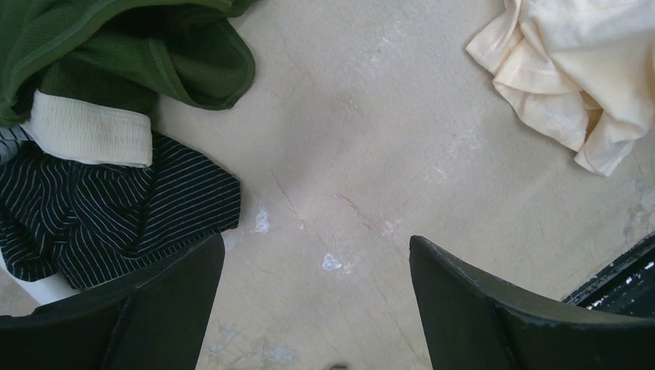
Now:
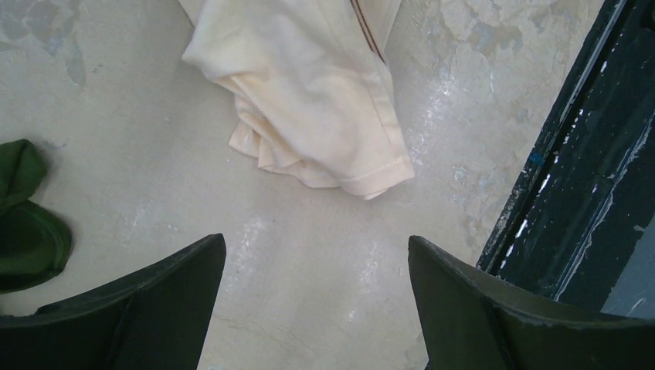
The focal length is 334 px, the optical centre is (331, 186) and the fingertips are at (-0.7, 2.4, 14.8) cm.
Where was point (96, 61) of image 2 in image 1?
out of view
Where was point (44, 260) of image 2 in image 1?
[231, 88]
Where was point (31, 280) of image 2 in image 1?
[208, 103]
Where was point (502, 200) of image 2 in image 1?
out of view
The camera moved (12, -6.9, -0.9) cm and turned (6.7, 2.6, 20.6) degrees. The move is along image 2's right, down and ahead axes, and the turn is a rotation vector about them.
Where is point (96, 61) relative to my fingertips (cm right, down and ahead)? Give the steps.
Match in image 1: out of view, so can't triangulate
Depth ≈ 25.5 cm
Right of the camera ≈ -18.2 cm
Down from the camera ≈ -9.7 cm
Offset = (right, down, depth) - fingertips = (-18.2, -9.7, 25.5) - (-0.7, 2.4, 14.8) = (-17.5, -12.1, 10.7) cm
Between the fingers? no
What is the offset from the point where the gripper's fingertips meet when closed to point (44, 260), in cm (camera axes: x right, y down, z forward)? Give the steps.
Match in image 1: (231, 88)
Lens distortion: small
Corrected for the turn = (231, 88) rotated by (-6.7, -2.6, -20.6) degrees = (196, 171)
Parallax in x = 196 - 44 = 152 px
Pixels from centre = 196 - 331 = -135 px
Depth = (focal length · move right - pixels from centre · move ahead) / parallax = (334 · 12 - (-135) · (-0.9)) / 152 = (4008 - 121.5) / 152 = 3886.5 / 152 = 25.6 cm
Right of the camera ≈ -22.3 cm
Down from the camera ≈ 5.8 cm
Offset = (right, down, depth) - fingertips = (-22.3, 5.8, 25.6) - (-0.7, 2.4, 14.8) = (-21.6, 3.4, 10.8) cm
Between the fingers? no
